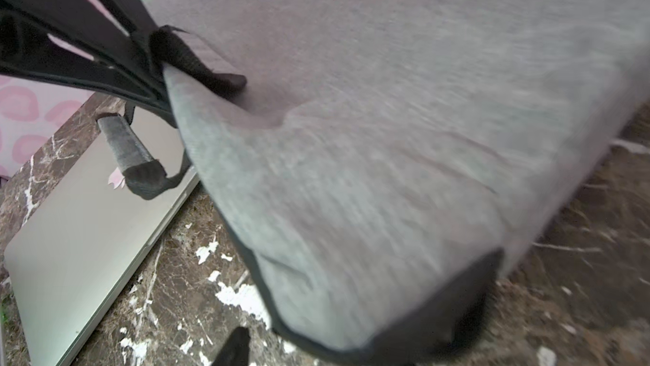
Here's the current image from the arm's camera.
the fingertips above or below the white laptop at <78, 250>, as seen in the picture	below
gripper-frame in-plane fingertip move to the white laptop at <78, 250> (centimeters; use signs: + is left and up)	+23.3, -13.0
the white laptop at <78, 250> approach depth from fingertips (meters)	0.186
